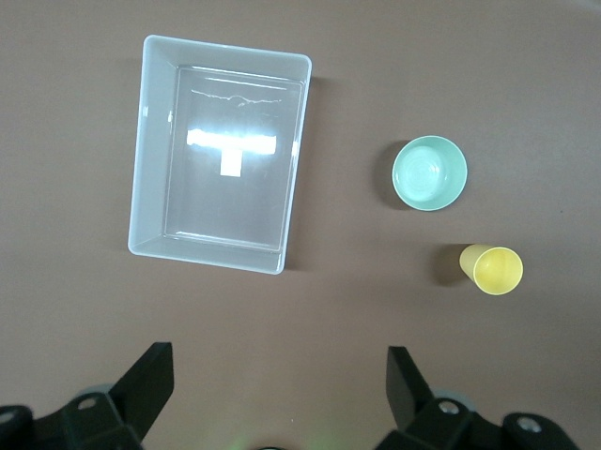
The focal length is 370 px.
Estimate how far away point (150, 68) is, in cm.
54.1
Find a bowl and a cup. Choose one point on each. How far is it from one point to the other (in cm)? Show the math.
Bowl: pixel (431, 172), depth ≈ 62.7 cm
Cup: pixel (493, 268), depth ≈ 61.0 cm
Difference in the image plane ≈ 19.1 cm
Depth difference = 62.7 - 61.0 = 1.7 cm
Distance = √(difference in the image plane² + depth difference²) = √(19.1² + 1.7²) = 19.2 cm
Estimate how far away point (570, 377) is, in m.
0.666
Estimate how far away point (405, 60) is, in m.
0.608
